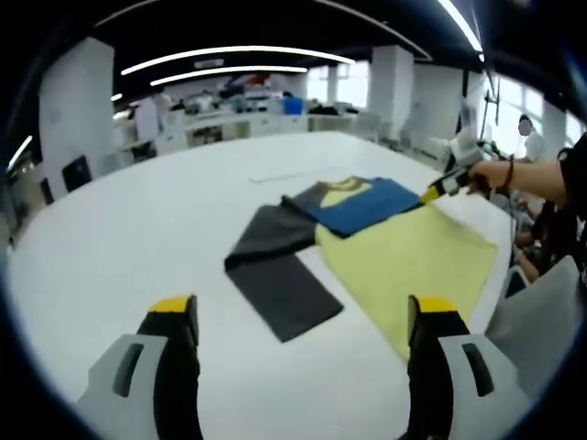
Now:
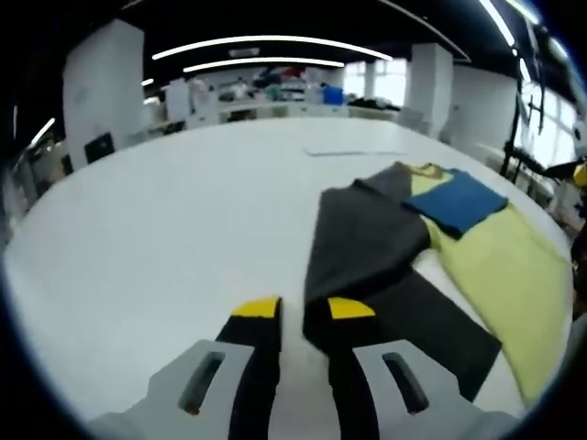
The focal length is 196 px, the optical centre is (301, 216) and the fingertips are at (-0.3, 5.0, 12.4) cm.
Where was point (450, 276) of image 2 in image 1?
[326, 261]
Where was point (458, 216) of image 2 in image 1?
[351, 221]
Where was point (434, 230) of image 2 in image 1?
[322, 233]
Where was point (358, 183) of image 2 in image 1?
[285, 200]
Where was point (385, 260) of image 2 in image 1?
[265, 248]
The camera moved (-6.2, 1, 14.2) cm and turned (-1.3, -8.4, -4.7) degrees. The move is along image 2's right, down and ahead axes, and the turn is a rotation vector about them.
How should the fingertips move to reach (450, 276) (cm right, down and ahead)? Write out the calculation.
Match in image 1: (326, 261)
Lens distortion: too large to triangulate
Depth ≈ 13.3 cm
Right of the camera ≈ 13.5 cm
Down from the camera ≈ 5.4 cm
From the fingertips = (right, down, depth) - fingertips = (13.5, 5.4, 13.3) - (-0.3, 5.0, 12.4) = (13.8, 0.4, 0.9) cm
If I closed now, would that point be between the fingertips? no
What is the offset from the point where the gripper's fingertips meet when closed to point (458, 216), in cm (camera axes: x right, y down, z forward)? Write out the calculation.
Match in image 1: (351, 221)
Lens distortion: too large to triangulate
Depth ≈ 19.9 cm
Right of the camera ≈ 21.0 cm
Down from the camera ≈ 0.0 cm
From the fingertips = (right, down, depth) - fingertips = (21.0, 0.0, 19.9) - (-0.3, 5.0, 12.4) = (21.3, -5.0, 7.5) cm
If I closed now, would that point be between the fingertips? no
